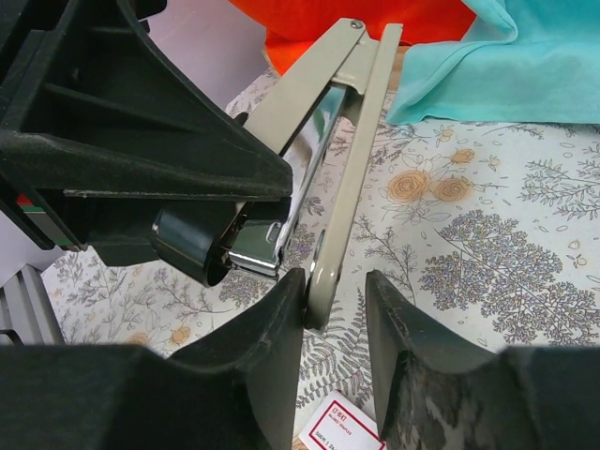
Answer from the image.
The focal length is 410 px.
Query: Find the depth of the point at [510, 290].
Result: The camera is separated from the point at [510, 290] by 10.3 inches.
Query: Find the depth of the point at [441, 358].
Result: The camera is separated from the point at [441, 358] by 2.7 inches.
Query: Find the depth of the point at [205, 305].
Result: The camera is separated from the point at [205, 305] by 15.3 inches.
